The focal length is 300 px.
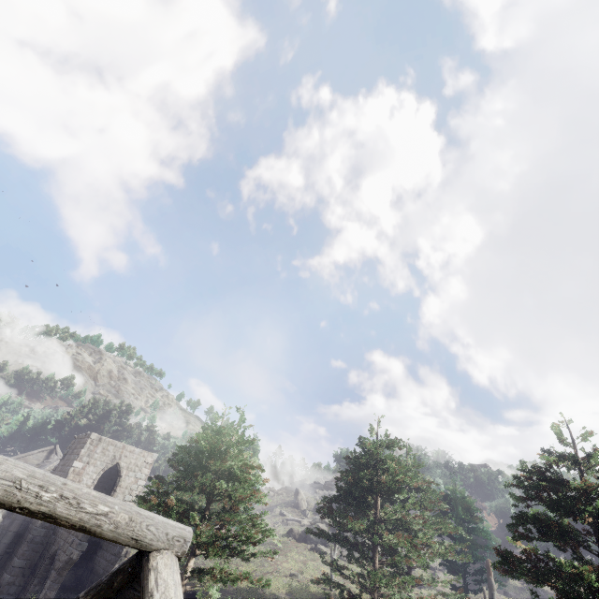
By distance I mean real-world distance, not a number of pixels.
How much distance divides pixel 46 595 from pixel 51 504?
22.1 meters

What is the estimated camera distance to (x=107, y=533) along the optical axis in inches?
157

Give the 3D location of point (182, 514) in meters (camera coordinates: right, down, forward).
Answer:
(-4.12, 7.54, 10.52)

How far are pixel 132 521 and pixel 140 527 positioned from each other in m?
0.15

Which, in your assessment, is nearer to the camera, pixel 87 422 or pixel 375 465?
pixel 375 465

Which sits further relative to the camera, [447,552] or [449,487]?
[449,487]

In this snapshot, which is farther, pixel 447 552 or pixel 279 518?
pixel 279 518

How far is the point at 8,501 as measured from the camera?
3500 mm

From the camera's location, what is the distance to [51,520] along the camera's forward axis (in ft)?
12.2

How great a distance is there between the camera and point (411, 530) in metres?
19.4

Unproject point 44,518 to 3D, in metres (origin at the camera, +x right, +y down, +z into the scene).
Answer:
(-3.13, 2.69, 3.67)

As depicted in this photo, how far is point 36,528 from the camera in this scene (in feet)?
67.3

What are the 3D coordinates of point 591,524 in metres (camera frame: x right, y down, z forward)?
(9.36, 7.23, 9.62)

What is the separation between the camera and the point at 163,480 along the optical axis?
18.8 metres

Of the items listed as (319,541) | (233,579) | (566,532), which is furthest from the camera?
(319,541)

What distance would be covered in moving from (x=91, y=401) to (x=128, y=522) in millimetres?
66087

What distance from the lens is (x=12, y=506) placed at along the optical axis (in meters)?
3.52

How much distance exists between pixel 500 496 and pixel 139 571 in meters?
99.9

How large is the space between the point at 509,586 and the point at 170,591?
194 ft

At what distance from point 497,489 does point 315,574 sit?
7210 centimetres

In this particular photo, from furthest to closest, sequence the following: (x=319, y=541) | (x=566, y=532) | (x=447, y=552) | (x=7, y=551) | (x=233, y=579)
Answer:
(x=319, y=541) > (x=7, y=551) > (x=447, y=552) > (x=566, y=532) > (x=233, y=579)

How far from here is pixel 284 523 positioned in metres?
57.0

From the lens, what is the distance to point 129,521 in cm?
416
